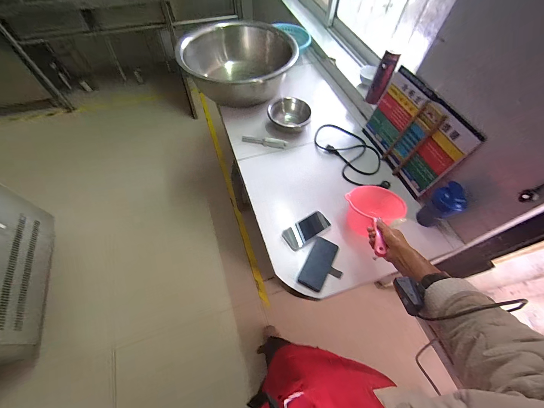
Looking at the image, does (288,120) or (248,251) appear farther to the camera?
(248,251)

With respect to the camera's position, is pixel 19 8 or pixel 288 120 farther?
pixel 19 8

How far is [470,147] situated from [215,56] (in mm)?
1145

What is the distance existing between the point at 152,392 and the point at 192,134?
6.225ft

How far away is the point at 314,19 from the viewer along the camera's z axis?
61.15 inches

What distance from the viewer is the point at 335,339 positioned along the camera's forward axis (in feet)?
3.952

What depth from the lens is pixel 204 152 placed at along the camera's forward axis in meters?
2.252

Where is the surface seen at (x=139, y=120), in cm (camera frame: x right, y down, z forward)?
(-112.8, -71.4, 204.5)

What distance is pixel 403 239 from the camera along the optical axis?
23.09 inches

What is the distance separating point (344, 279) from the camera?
746 mm

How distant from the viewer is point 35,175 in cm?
157.0

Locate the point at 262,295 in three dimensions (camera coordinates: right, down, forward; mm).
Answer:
(-54, 530, 1389)

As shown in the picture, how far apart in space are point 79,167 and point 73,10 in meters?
1.132

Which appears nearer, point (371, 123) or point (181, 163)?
point (371, 123)

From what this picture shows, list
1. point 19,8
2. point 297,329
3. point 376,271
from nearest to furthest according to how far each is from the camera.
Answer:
1. point 376,271
2. point 297,329
3. point 19,8

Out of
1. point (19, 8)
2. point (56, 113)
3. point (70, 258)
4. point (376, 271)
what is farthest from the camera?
point (56, 113)

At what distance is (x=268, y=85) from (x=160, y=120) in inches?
55.17

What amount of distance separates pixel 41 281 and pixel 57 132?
3.464 ft

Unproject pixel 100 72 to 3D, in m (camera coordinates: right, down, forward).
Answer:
(-1.560, -1.196, 2.181)

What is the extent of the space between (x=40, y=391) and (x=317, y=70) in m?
2.175

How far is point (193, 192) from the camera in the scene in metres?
2.047

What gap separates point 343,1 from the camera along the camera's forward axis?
1.419 metres

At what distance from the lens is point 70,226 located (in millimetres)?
1642
